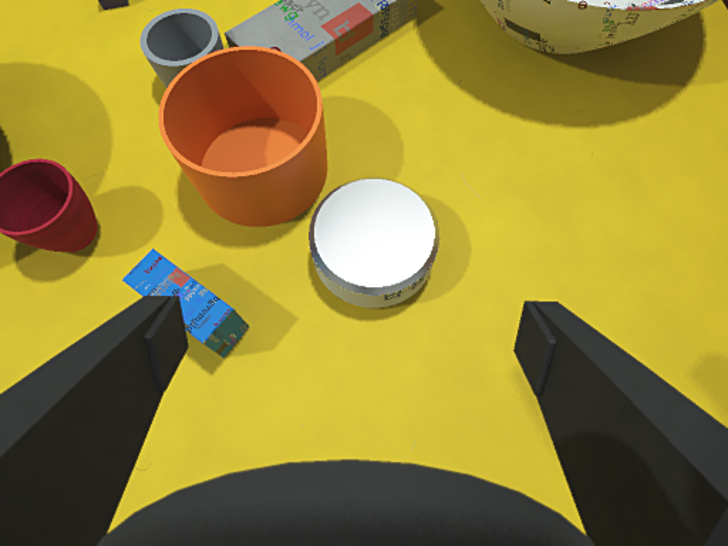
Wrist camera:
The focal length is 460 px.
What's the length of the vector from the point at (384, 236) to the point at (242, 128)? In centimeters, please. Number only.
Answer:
15.9
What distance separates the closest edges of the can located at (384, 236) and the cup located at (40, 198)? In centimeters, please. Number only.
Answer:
14.8
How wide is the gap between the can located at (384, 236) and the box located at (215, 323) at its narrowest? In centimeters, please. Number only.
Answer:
5.6
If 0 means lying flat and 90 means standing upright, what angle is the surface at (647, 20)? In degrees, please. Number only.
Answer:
65
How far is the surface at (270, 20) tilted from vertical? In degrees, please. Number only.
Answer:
90
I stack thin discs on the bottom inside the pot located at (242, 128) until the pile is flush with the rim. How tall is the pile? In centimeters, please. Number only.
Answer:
6.5
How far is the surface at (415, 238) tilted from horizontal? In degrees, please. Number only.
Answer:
0
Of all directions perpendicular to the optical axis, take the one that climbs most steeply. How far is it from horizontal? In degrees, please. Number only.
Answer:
22
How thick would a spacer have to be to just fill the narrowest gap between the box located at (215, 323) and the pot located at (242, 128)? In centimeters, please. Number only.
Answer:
4.9
